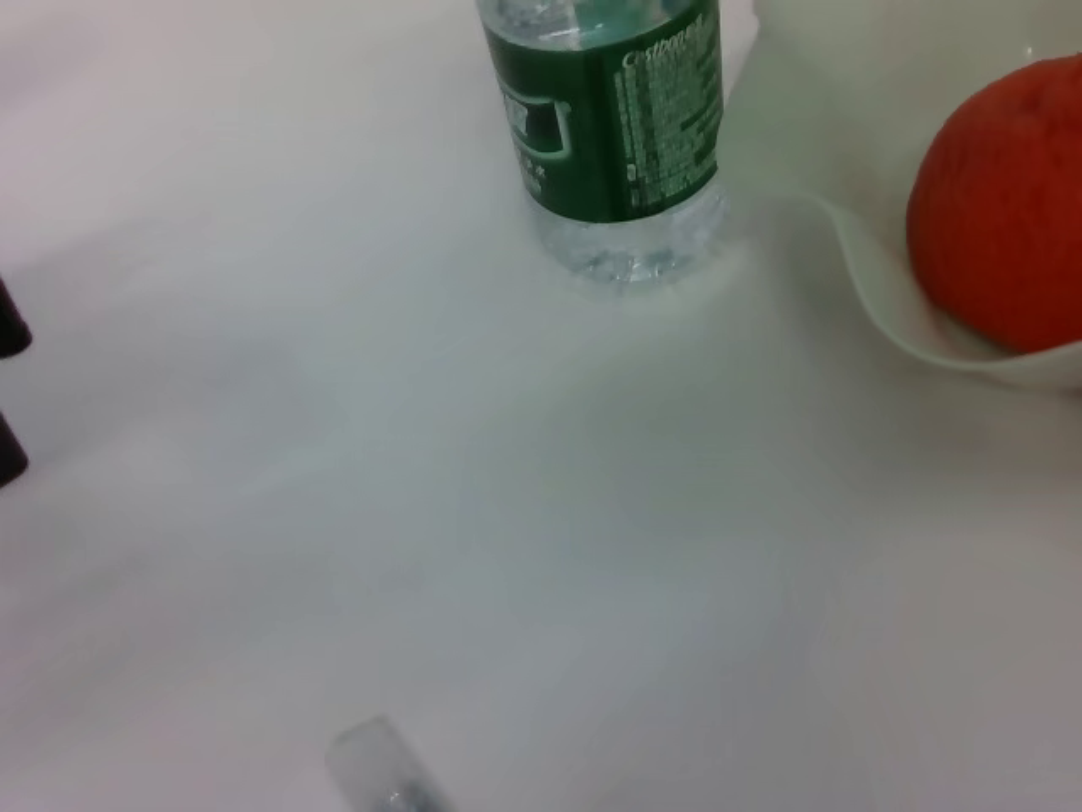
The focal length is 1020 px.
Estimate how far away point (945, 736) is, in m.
0.20
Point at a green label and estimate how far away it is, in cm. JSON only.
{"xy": [614, 122], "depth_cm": 25.2}
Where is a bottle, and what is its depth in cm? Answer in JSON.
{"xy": [611, 83], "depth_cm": 24.4}
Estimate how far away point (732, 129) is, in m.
0.26
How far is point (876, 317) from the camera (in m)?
0.21
